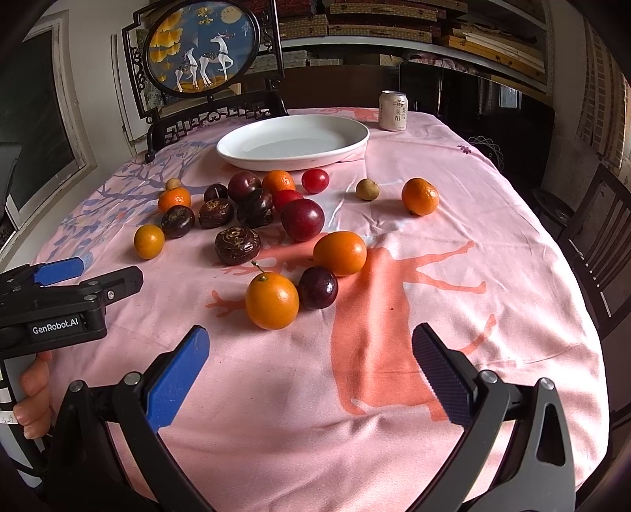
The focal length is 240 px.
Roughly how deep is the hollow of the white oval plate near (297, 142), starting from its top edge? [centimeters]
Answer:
3.1 centimetres
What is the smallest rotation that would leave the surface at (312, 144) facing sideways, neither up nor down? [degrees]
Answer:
89°
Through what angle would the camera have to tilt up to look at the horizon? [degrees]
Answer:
46°
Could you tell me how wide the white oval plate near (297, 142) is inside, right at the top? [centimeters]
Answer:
24.7 centimetres
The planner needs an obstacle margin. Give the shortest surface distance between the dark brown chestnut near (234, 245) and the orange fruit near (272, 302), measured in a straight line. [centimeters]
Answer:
5.5 centimetres
